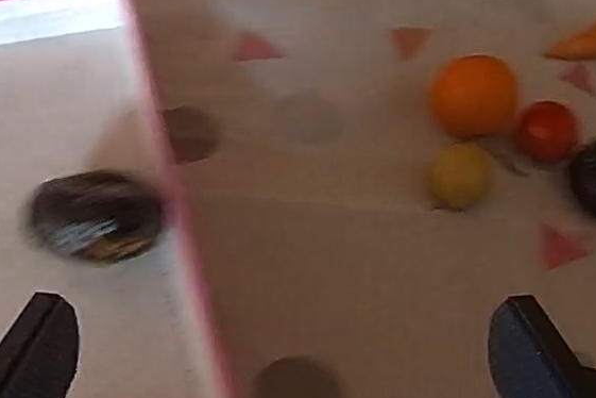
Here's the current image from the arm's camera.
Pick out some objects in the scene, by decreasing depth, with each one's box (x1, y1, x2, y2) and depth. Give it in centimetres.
red tomato: [514, 100, 579, 165]; 28.1 cm
orange fruit: [430, 54, 517, 139]; 27.5 cm
yellow lemon: [427, 143, 493, 211]; 25.6 cm
eggplant piece: [28, 170, 166, 264]; 19.8 cm

